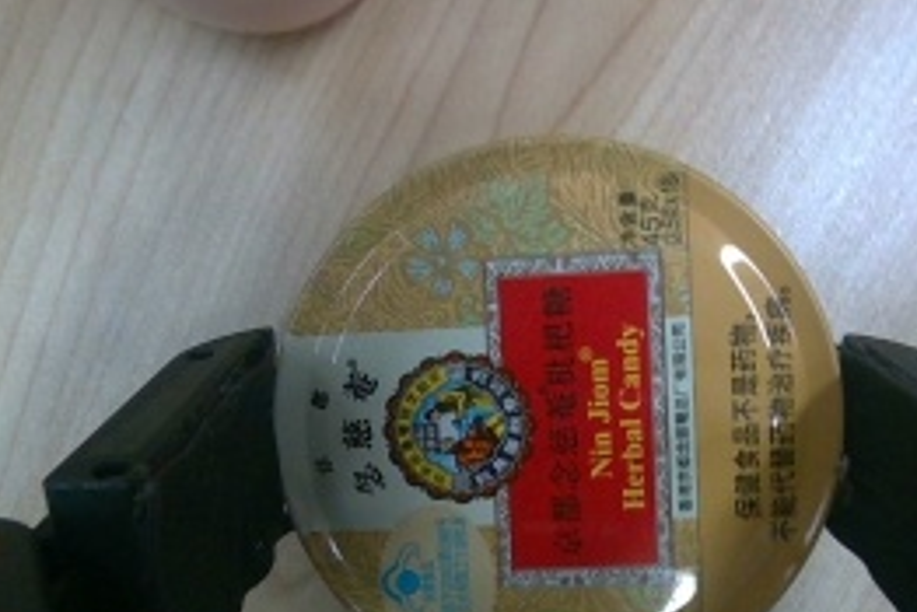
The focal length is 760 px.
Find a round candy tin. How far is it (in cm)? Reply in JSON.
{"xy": [561, 403], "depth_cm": 8.4}
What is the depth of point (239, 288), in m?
0.118
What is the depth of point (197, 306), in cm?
11.9
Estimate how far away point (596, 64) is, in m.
0.112
